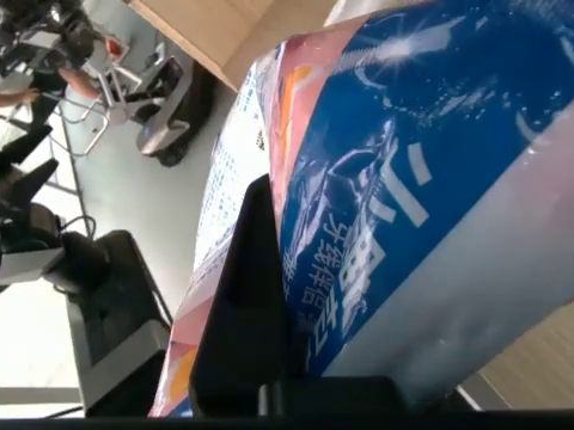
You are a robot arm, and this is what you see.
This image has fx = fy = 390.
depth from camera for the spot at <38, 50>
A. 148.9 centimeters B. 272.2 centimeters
A
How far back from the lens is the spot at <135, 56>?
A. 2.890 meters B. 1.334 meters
A
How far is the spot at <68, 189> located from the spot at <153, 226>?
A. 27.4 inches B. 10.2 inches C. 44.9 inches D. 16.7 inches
C
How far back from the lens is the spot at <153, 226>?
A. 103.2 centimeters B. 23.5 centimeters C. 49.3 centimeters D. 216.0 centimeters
D
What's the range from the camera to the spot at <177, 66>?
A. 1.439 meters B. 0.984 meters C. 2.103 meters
C
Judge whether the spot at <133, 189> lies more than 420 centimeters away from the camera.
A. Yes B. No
B
